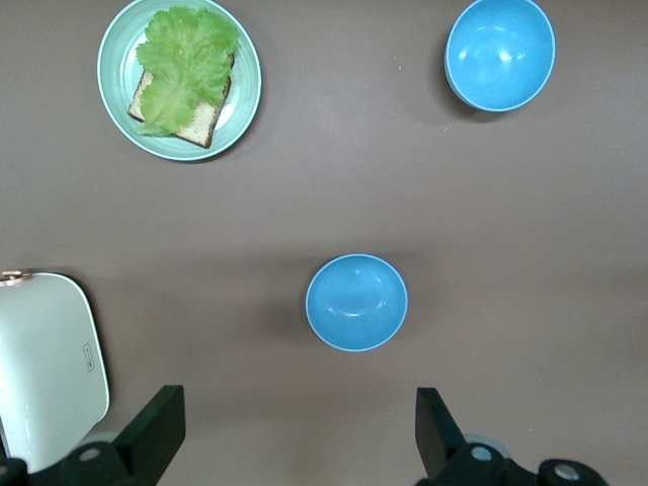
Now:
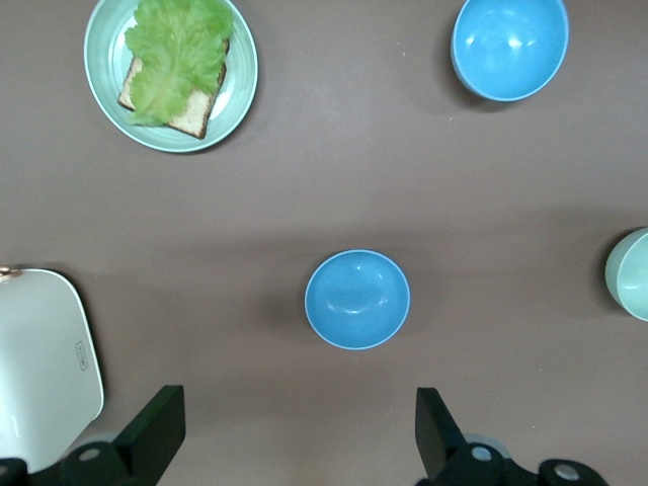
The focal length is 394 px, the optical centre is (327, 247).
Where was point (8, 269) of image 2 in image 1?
[20, 273]
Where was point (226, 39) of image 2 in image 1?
[231, 54]
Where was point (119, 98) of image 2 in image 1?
[130, 110]
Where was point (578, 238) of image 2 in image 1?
[570, 243]
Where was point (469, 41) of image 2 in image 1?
[462, 55]
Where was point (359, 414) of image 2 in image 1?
[359, 416]
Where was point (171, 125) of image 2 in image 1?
[178, 135]
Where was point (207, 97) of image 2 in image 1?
[212, 109]
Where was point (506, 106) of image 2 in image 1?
[498, 117]
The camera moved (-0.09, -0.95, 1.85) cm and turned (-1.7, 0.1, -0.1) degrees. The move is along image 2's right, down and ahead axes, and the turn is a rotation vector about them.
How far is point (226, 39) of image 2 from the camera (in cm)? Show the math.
Same point in image 1: (231, 54)
Lens distortion: small
Without the rotation = (231, 54) rotated by (1.7, -0.1, 0.1) degrees = (229, 39)
Parallax in x = 229 - 226 = 3 px, too small to triangulate
Depth by eye: about 46.0 cm
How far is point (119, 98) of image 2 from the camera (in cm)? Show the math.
Same point in image 1: (130, 110)
Lens distortion: small
Without the rotation = (130, 110) rotated by (1.7, -0.1, 0.1) degrees = (127, 96)
Parallax in x = 127 - 119 = 8 px, too small to triangulate
Depth by eye: about 46.4 cm
